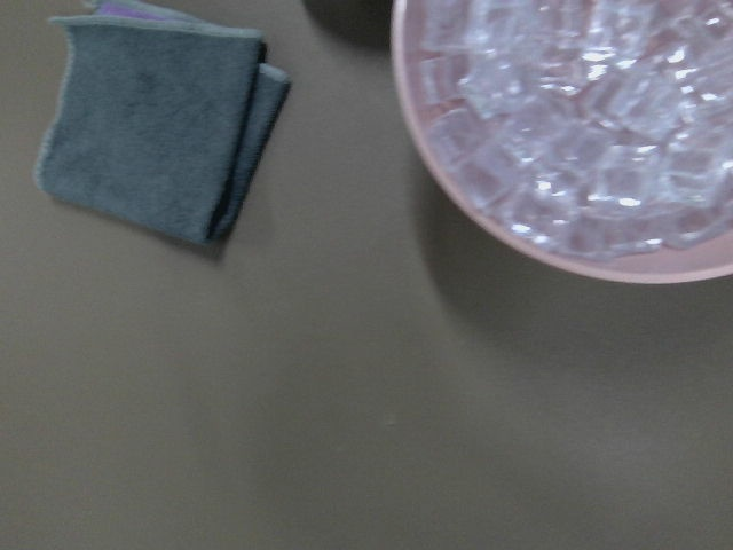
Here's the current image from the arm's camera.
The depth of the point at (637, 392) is 29 cm.
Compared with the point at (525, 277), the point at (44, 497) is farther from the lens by 5 cm.
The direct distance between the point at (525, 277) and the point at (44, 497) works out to 34 cm.
